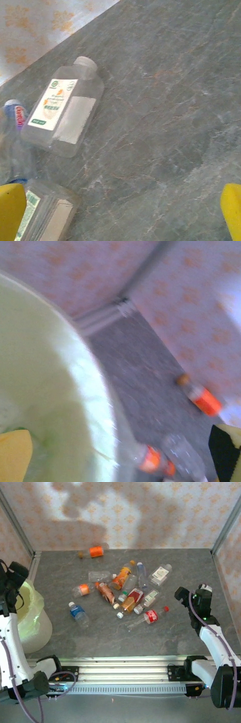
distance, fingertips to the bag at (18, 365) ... 8.0 in.
